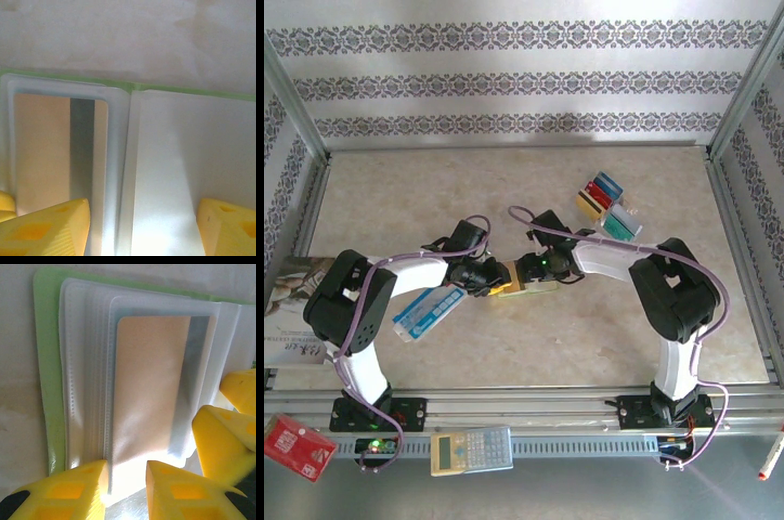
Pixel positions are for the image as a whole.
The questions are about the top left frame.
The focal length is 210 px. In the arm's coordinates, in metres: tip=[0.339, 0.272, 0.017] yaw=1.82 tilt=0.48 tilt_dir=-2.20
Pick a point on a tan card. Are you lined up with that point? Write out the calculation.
Tan card: pixel (38, 144)
Going straight down, the gripper lands at: (148, 206)
Error right in the image ≈ -0.054 m
Error up in the image ≈ 0.028 m
Image right, in the arm's axes = (cos(yaw), sin(yaw)) = (cos(1.82), sin(1.82)) = (-0.247, 0.969)
Image up, in the arm's axes = (-sin(yaw), cos(yaw)) = (-0.969, -0.247)
Move = error right × image right + error up × image up = -0.054 × (-0.247, 0.969) + 0.028 × (-0.969, -0.247) = (-0.014, -0.059) m
Goal = tip + move = (0.339, 0.272) + (-0.014, -0.059) = (0.325, 0.213) m
Distance to move = √((-0.014)² + (-0.059)²) = 0.061 m
Lined up (within 0.02 m)? 0.061 ≥ 0.02, so no
